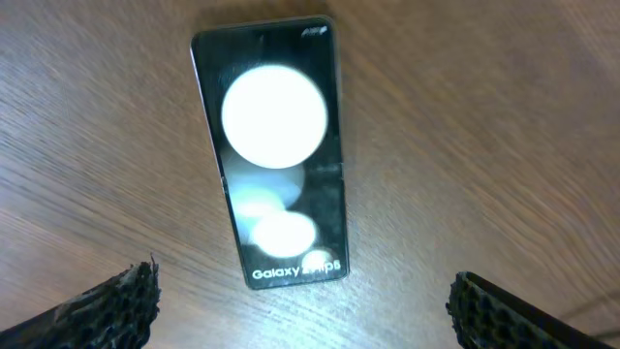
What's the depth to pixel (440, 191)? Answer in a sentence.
The range from the camera to pixel (440, 191) is 21.0 centimeters.
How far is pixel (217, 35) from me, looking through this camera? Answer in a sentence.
The distance between the lens and pixel (217, 35) is 15.6 centimeters.
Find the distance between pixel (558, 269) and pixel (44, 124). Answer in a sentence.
The distance from pixel (558, 269) to pixel (44, 124) is 36.6 centimeters.
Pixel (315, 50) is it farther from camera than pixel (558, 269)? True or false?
false
